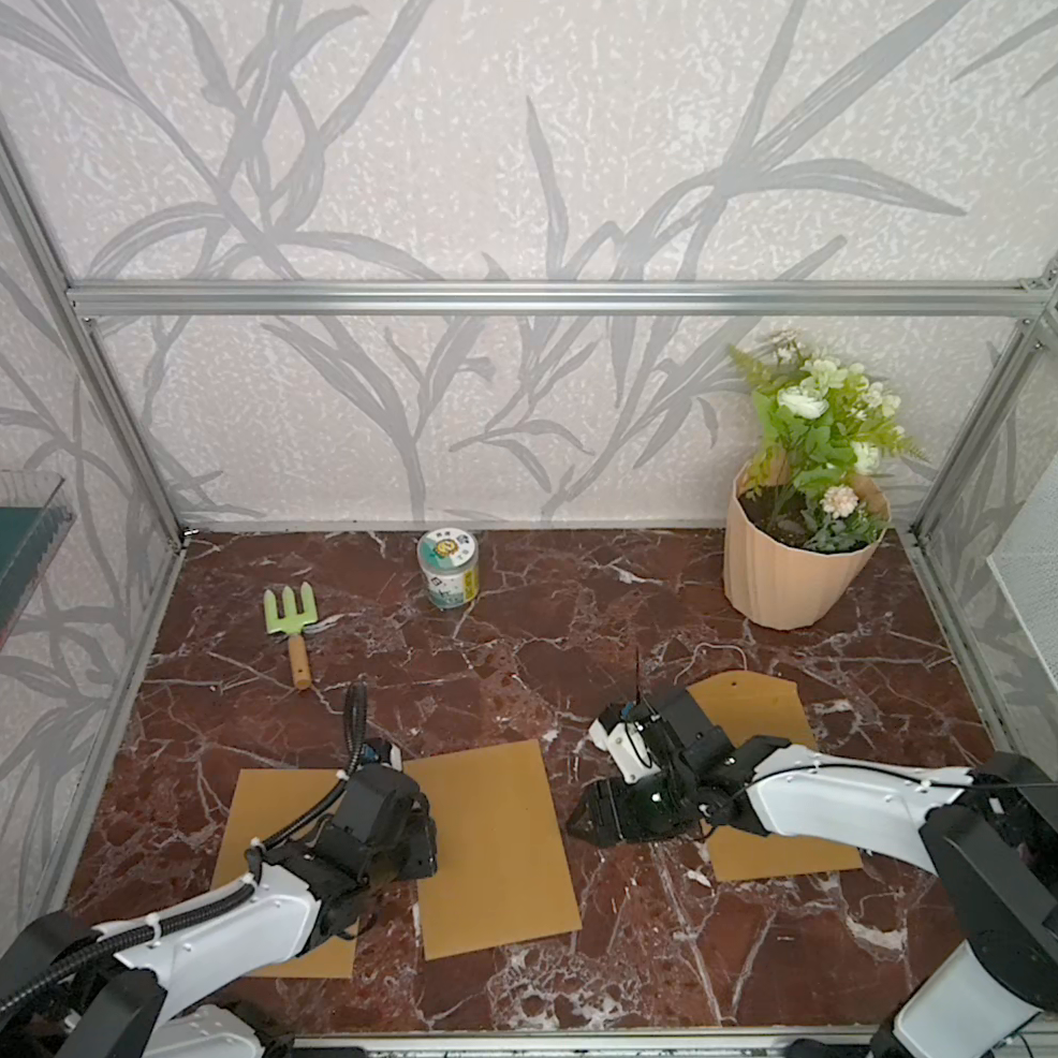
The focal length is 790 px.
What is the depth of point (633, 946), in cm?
83.8
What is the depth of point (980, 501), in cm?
114.5
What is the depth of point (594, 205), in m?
0.903
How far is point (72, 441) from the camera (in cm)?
101.3
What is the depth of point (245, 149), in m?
0.847
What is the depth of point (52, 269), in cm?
90.9
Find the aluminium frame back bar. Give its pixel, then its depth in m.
(1031, 297), 0.953 m
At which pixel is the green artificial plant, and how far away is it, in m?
(828, 432), 0.928 m
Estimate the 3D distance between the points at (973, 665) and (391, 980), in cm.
88.5
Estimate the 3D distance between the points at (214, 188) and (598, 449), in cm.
58.9
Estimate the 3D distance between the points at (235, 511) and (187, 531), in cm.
8.1
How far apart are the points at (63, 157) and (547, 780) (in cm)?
87.6
